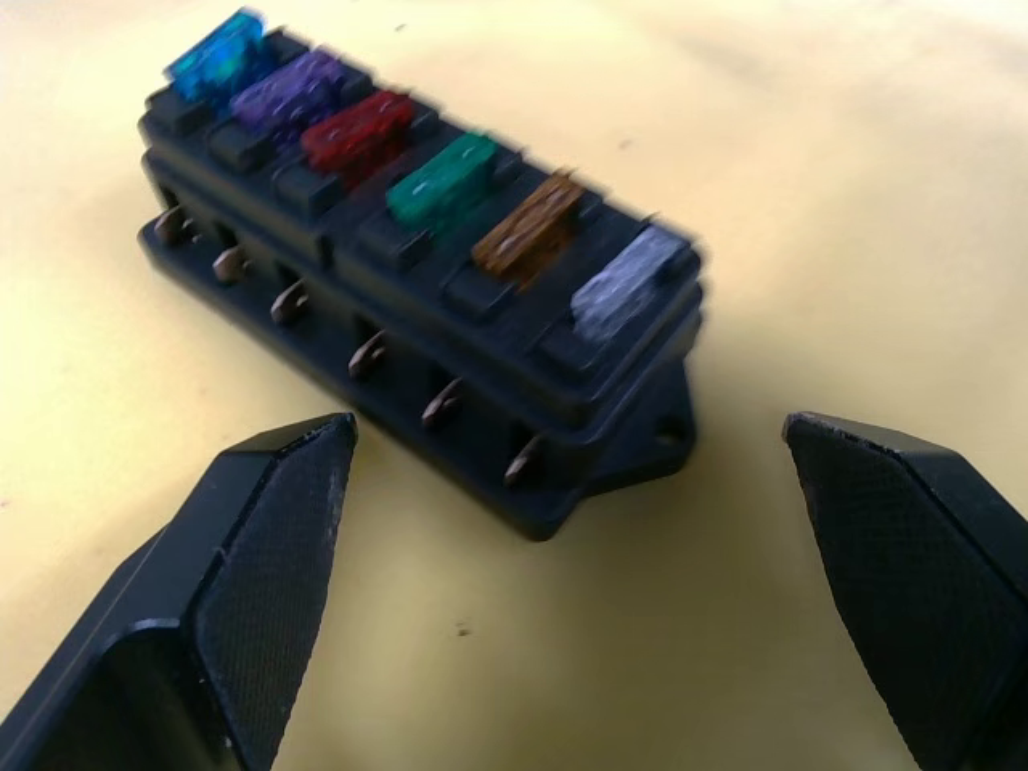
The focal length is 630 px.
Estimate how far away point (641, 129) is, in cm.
15.8
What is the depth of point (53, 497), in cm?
10.1
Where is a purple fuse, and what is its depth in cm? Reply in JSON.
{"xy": [297, 95], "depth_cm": 10.6}
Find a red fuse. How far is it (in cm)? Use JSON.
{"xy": [362, 137], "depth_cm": 10.0}
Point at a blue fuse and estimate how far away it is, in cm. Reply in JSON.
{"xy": [230, 60], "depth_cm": 11.0}
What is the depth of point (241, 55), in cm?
11.1
